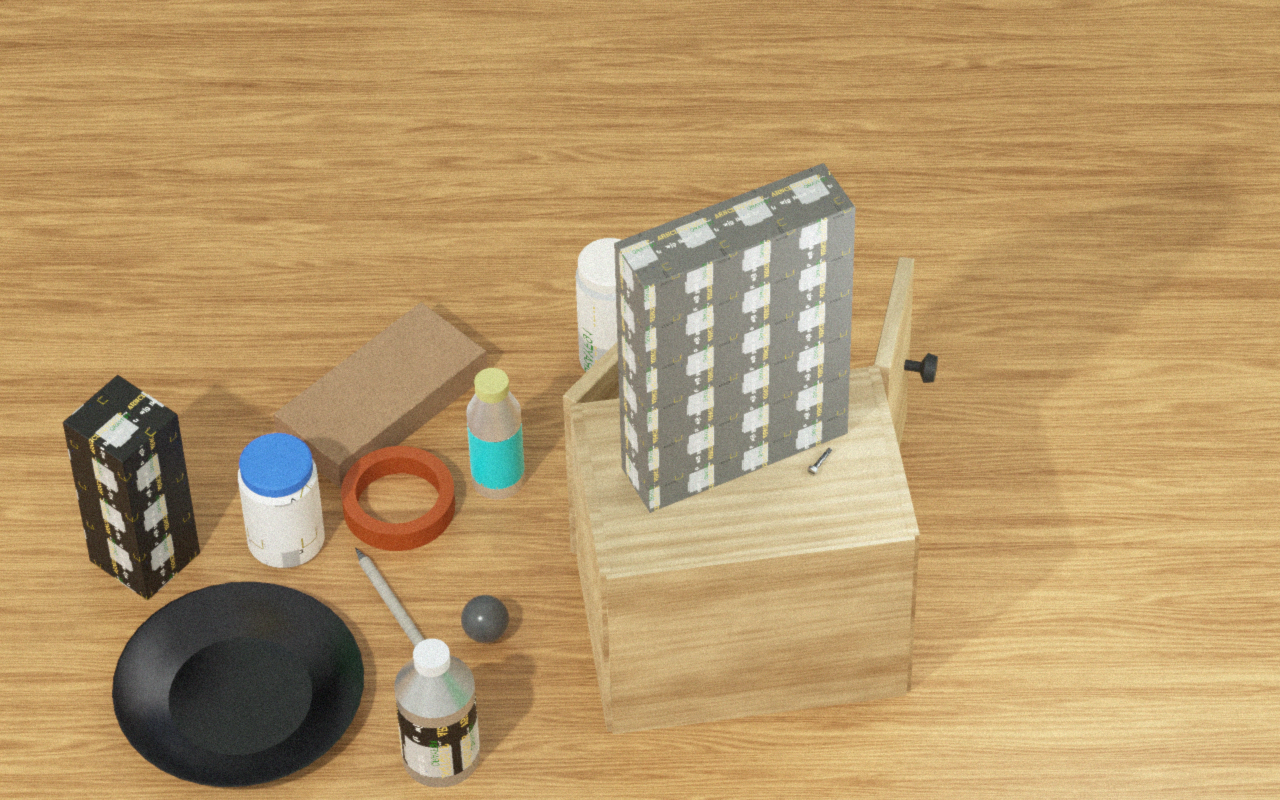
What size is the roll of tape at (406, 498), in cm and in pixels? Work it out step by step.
Real span ~ 10.1 cm
Edges: (342, 498), (454, 498)
Span in pixels = 454 - 342 = 112 px
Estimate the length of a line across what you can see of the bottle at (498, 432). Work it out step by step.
Real span ~ 4.7 cm
Edges: (468, 435), (521, 431)
Span in pixels = sqrt((521 - 468)**2 + (435 - 431)**2) = 53 px
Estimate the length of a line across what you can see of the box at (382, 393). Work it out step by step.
Real span ~ 9.5 cm
Edges: (352, 354), (412, 432)
Span in pixels = sqrt((412 - 352)**2 + (432 - 354)**2) = 98 px
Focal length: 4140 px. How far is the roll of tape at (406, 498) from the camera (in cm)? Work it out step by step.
Distance = focal length * real span / span in pixels = 4140 * 10.1 / 112 = 373.3 cm
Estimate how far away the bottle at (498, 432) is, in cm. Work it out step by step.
Distance = focal length * real span / span in pixels = 4140 * 4.7 / 53 = 367.1 cm
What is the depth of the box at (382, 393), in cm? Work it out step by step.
Distance = focal length * real span / span in pixels = 4140 * 9.5 / 98 = 401.3 cm
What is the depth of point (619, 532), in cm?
344.5
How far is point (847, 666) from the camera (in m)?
3.561
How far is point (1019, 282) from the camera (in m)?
3.908
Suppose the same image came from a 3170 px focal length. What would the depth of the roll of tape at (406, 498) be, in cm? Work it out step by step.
Distance = focal length * real span / span in pixels = 3170 * 10.1 / 112 = 285.9 cm
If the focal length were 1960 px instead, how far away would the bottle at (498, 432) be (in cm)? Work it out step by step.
Distance = focal length * real span / span in pixels = 1960 * 4.7 / 53 = 173.8 cm
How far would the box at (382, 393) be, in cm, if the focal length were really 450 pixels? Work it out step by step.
Distance = focal length * real span / span in pixels = 450 * 9.5 / 98 = 43.6 cm
